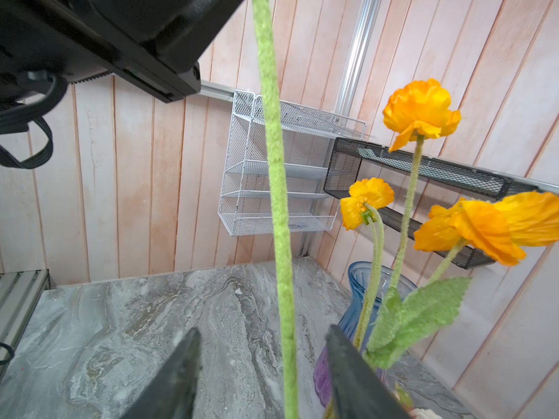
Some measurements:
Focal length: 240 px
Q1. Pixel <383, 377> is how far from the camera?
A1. 459 mm.

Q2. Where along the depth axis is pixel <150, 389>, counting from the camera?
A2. 61 mm.

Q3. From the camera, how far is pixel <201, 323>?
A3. 477 mm.

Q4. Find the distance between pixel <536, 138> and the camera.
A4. 426 mm.

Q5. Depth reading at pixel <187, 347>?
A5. 77 mm.

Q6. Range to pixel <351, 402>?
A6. 73 mm.

